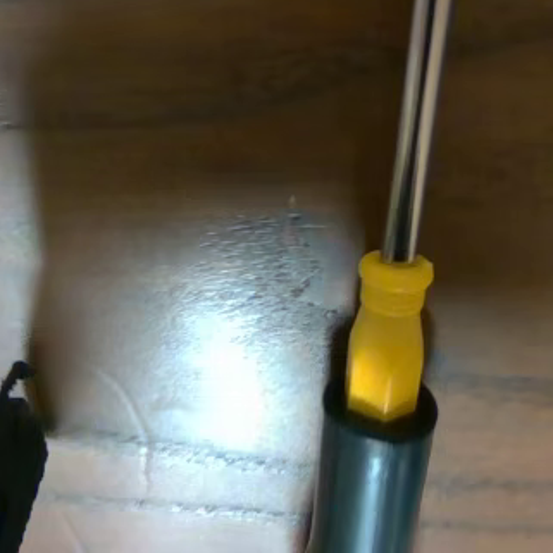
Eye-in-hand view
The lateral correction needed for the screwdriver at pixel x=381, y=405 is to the right.
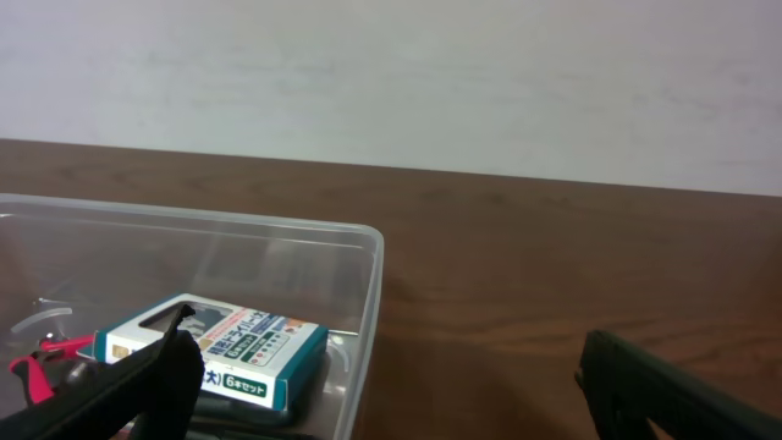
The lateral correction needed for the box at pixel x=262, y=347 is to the left.
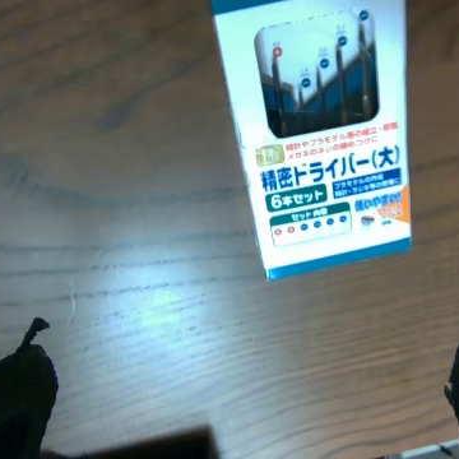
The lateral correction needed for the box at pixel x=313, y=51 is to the right.
